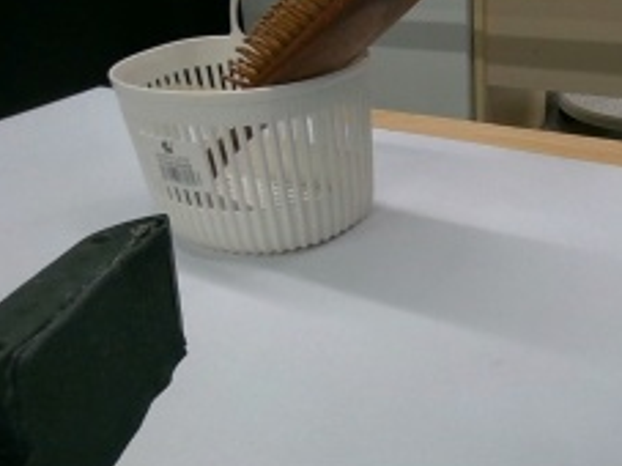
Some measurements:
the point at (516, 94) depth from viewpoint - 171.0 centimetres
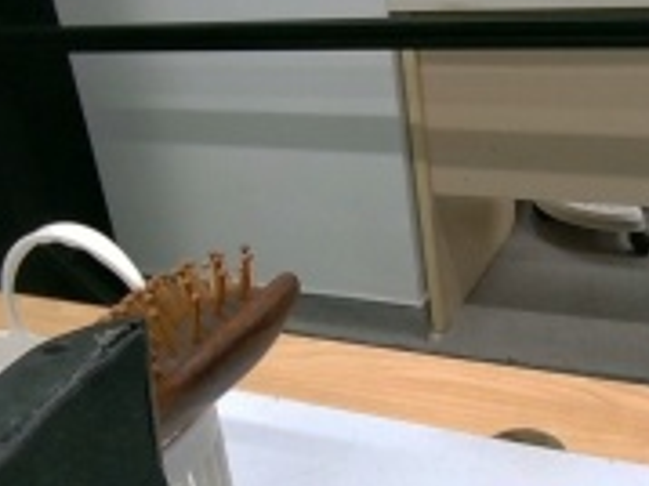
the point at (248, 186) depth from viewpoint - 173.1 centimetres
